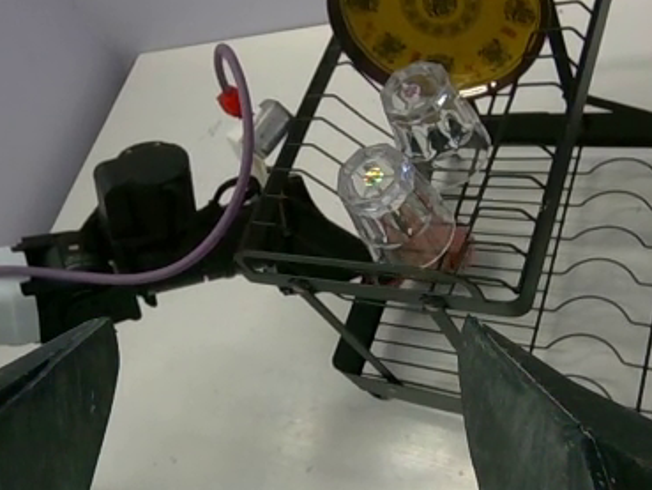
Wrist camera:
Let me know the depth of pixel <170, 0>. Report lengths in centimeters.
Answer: approximately 103.2 cm
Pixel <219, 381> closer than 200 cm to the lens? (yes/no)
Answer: yes
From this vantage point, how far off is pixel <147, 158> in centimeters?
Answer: approximately 50.5 cm
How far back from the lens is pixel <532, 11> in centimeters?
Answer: approximately 45.7 cm
